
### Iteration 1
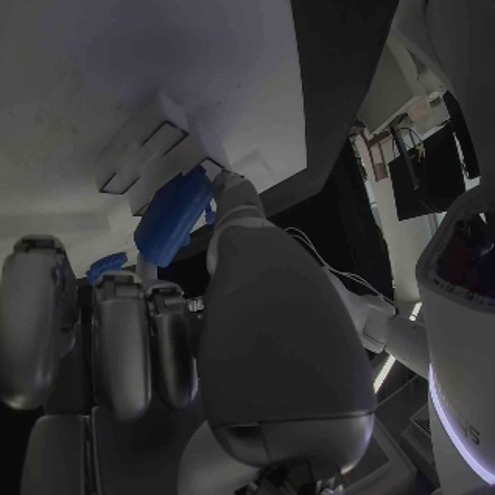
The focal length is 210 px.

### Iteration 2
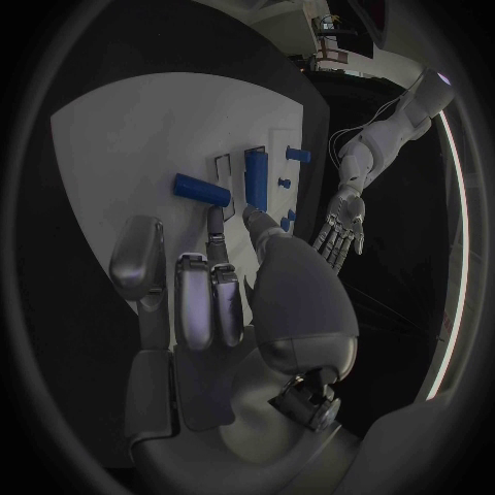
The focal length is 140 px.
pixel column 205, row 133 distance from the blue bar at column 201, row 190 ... 5 cm
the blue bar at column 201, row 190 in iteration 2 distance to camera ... 12 cm
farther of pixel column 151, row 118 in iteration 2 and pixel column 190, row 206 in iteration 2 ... Pixel column 190, row 206 in iteration 2
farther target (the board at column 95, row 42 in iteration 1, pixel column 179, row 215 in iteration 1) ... Pixel column 179, row 215 in iteration 1
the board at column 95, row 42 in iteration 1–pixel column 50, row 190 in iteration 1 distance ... 8 cm
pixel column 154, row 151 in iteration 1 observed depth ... 10 cm
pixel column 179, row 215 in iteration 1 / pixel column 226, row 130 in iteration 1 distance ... 6 cm
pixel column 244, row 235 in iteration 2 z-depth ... 21 cm
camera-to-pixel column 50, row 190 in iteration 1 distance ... 8 cm
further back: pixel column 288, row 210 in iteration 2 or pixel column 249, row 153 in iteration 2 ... Pixel column 288, row 210 in iteration 2
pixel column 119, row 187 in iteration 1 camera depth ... 11 cm
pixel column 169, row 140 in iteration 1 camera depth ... 10 cm
